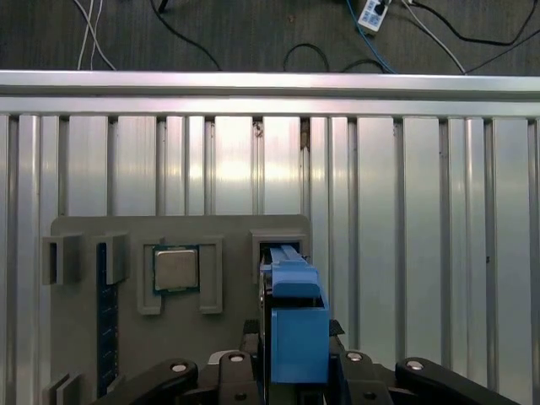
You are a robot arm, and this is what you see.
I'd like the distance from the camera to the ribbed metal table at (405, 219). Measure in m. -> 0.283 m
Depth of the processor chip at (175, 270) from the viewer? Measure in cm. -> 25.6 cm
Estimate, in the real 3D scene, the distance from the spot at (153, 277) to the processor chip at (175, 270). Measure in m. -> 0.018 m
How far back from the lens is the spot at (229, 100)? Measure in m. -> 0.280 m
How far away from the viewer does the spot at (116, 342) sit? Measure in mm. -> 259 mm
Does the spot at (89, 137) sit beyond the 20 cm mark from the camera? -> yes
